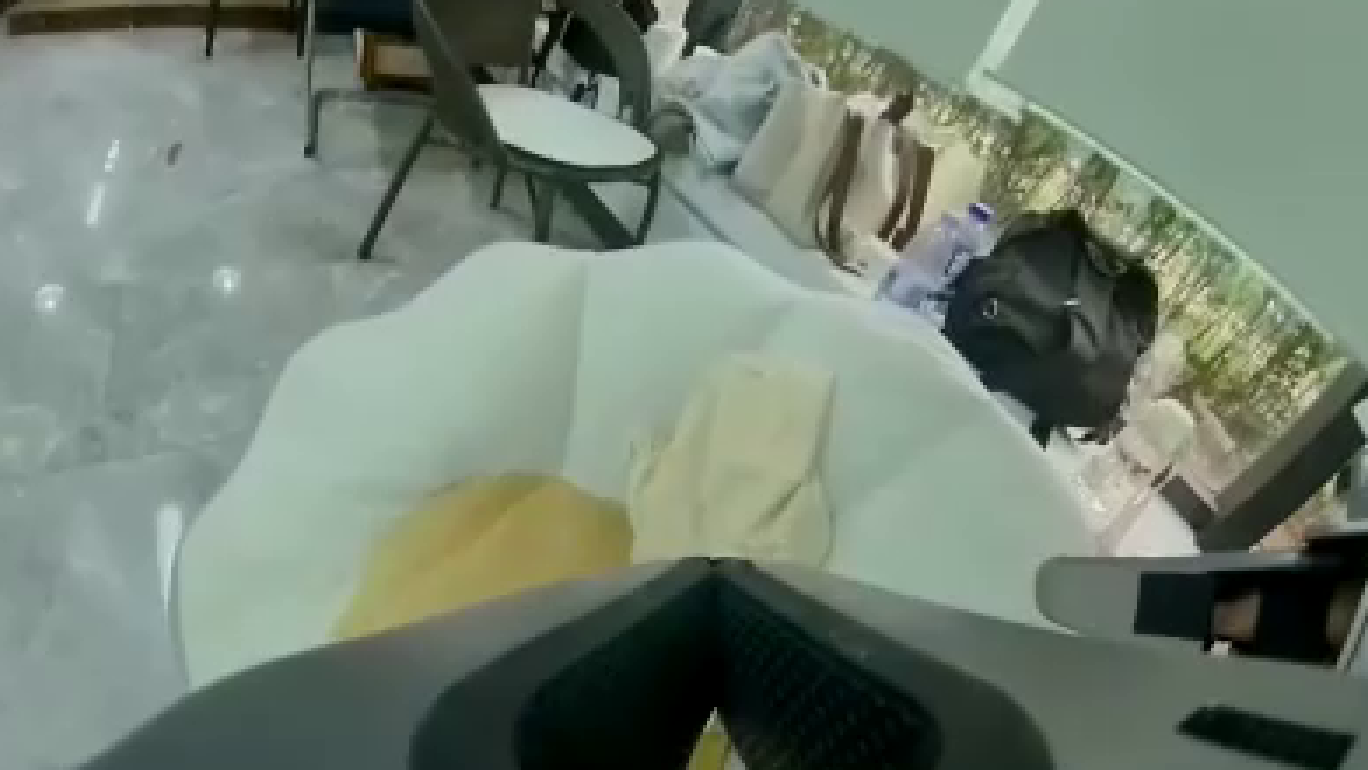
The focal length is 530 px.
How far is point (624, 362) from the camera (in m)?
0.597
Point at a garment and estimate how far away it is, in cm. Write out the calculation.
Pixel: (739, 449)
Edges: (639, 455), (824, 459)
Size in the image = √((824 - 639)² + (459 - 455)²) = 185 px
Actual size ≈ 18.9 cm
Depth = focal length · actual size / size in the image = 530 · 18.9 / 185 = 54.1 cm
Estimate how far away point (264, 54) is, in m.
1.478
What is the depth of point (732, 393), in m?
0.527
